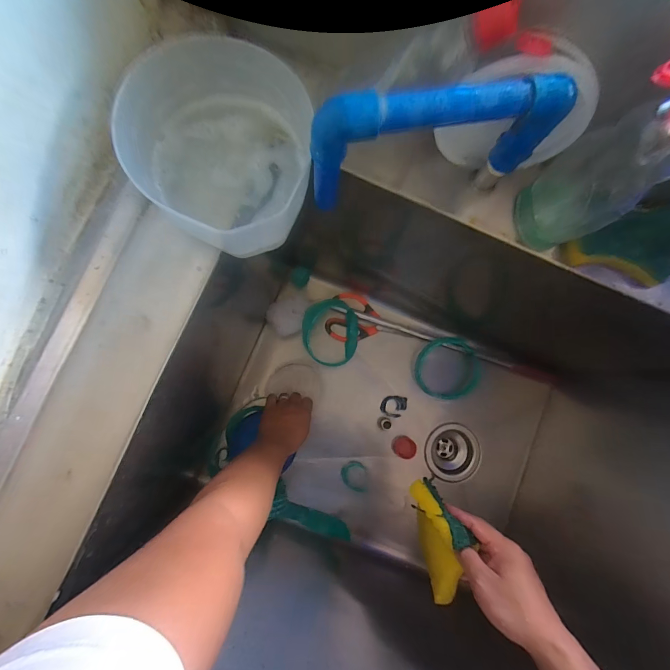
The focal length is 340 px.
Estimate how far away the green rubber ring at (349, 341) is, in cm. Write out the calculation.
Endpoints: (333, 297), (333, 367)
Real size: about 13.6 cm
Size in pixels = 367 - 297 = 70 px
Distance = focal length * real size / size in pixels = 340 * 13.6 / 70 = 66.1 cm
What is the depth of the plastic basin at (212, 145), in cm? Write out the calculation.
Endpoints: (225, 35), (226, 253)
Real size: about 17.4 cm
Size in pixels = sqrt((226 - 225)^2 + (253 - 35)^2) = 218 px
Distance = focal length * real size / size in pixels = 340 * 17.4 / 218 = 27.1 cm
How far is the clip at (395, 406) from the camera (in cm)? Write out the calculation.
Endpoints: (379, 406), (407, 406)
Real size: about 5.5 cm
Size in pixels = 407 - 379 = 28 px
Distance = focal length * real size / size in pixels = 340 * 5.5 / 28 = 66.8 cm
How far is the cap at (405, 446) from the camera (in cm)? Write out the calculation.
Endpoints: (391, 447), (416, 447)
Real size: about 5.1 cm
Size in pixels = 416 - 391 = 25 px
Distance = focal length * real size / size in pixels = 340 * 5.1 / 25 = 69.4 cm
